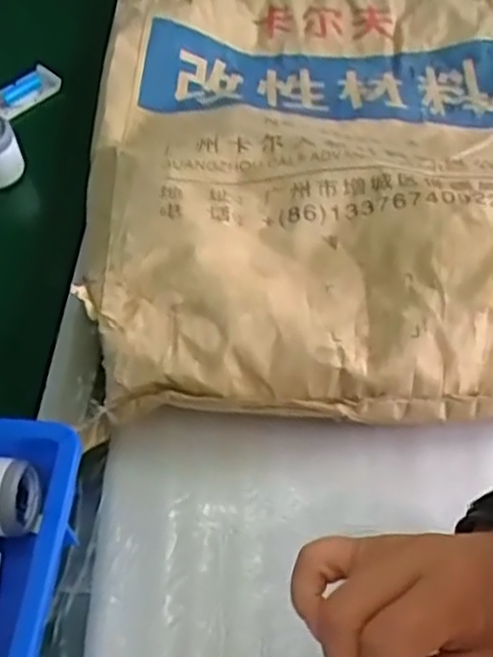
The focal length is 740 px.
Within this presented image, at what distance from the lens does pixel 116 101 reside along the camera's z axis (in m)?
0.818

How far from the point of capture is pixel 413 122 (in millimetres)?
819

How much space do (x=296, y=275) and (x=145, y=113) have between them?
0.927ft

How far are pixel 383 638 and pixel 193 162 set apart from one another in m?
0.527

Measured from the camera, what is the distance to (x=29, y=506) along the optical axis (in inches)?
22.39

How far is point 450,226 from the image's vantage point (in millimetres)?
614

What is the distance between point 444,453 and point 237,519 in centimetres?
18.1

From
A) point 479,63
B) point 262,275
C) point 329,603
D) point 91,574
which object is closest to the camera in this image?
point 329,603

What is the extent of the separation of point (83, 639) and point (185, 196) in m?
0.376

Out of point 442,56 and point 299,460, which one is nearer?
point 299,460

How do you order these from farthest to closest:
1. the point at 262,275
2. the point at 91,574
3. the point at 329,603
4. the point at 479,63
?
the point at 479,63, the point at 262,275, the point at 91,574, the point at 329,603

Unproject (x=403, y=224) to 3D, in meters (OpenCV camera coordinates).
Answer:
(0.133, -0.086, 0.632)

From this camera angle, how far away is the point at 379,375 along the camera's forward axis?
58.0 centimetres

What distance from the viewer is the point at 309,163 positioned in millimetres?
688

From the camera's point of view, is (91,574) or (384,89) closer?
(91,574)

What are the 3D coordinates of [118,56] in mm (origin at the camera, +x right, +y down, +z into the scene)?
(-138, -294, 878)

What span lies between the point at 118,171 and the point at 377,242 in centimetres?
24.4

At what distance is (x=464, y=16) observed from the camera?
947 mm

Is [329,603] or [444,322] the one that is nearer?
[329,603]

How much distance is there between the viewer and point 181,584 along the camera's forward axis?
1.768 feet

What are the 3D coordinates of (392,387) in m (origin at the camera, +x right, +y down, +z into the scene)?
(0.117, 0.047, 0.583)

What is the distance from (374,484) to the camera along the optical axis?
0.580m

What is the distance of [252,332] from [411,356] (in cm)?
12.7
